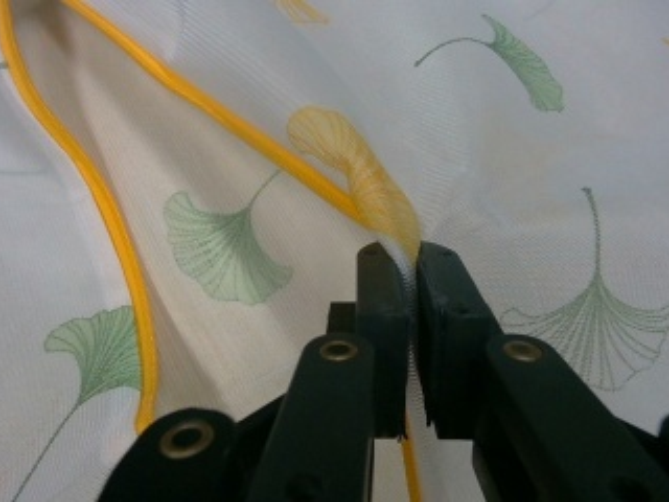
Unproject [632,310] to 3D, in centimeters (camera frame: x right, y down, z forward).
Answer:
(10.7, 2.1, 15.6)

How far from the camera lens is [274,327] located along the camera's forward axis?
15.7cm

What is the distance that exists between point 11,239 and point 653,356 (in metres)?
0.23

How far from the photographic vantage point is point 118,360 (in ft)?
0.51

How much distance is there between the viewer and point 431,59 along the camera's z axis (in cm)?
19.2

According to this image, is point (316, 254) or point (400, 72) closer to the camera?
point (316, 254)

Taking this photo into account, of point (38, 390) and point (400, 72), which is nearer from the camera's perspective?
point (38, 390)

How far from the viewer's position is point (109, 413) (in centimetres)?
14.9

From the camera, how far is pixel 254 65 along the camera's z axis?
163mm

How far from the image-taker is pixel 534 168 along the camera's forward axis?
0.17 metres

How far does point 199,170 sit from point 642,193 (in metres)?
0.17

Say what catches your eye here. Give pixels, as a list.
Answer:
- mesh (601,137)

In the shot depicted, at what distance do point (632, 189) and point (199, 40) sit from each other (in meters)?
0.17

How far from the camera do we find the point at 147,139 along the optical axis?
0.18 m

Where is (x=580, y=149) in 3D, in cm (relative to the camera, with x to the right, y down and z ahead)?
(10.0, -4.1, 17.8)

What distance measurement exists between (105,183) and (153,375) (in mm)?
75

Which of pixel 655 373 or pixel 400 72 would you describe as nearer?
pixel 655 373

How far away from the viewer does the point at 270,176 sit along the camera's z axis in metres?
0.17
